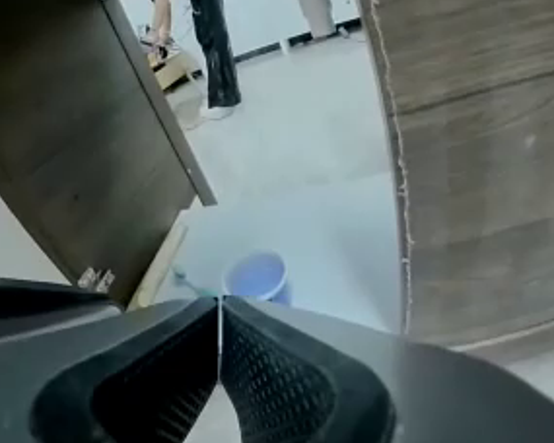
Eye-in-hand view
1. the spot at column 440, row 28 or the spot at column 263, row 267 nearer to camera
spot at column 440, row 28
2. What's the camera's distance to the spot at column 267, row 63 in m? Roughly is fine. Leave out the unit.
2.60
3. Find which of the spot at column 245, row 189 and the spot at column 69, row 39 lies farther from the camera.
spot at column 245, row 189
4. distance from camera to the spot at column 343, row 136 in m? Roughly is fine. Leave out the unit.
1.09
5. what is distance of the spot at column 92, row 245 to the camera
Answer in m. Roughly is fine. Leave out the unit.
0.37
